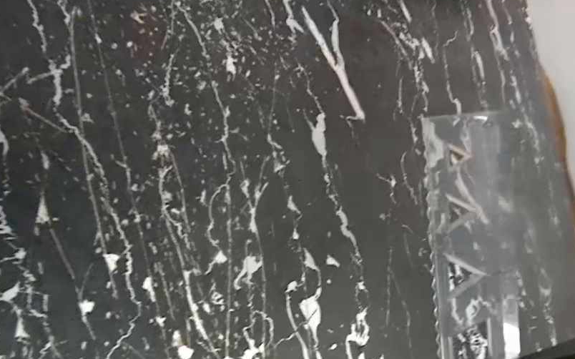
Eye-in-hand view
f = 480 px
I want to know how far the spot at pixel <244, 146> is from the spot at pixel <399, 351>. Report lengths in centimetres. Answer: 16.8 centimetres
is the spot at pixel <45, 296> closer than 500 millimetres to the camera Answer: yes
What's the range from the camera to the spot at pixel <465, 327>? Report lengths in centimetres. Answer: 37.1 centimetres
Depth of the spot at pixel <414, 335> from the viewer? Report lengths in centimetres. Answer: 33.5 centimetres
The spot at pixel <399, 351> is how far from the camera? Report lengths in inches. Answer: 12.7 inches
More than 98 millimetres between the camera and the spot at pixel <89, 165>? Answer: yes
